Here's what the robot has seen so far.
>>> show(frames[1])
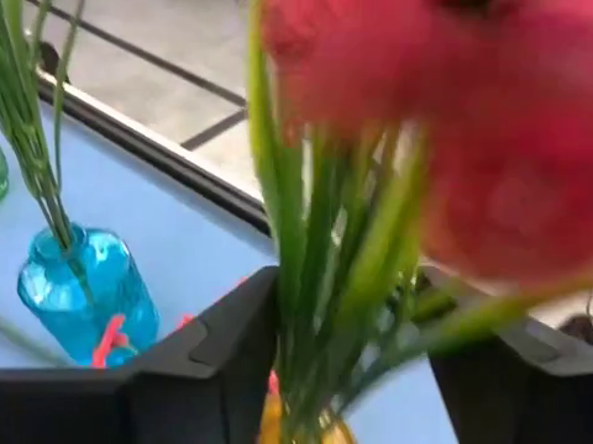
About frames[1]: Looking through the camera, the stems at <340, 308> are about 87mm away.
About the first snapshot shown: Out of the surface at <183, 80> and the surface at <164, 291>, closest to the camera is the surface at <164, 291>.
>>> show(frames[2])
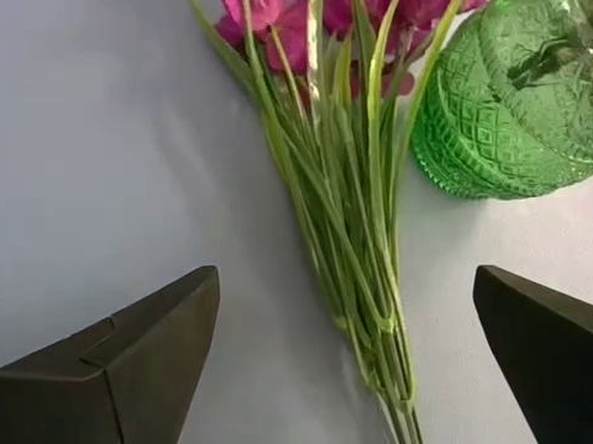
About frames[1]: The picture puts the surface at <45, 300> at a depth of 232mm.
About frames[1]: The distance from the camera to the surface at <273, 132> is 82mm.
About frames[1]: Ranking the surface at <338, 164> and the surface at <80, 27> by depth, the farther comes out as the surface at <80, 27>.
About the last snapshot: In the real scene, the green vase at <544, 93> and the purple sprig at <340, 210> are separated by 72mm, point to point.
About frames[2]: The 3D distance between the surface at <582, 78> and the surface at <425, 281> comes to 85mm.
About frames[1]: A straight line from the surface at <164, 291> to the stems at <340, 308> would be 275mm long.
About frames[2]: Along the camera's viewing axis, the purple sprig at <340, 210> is 130mm out.
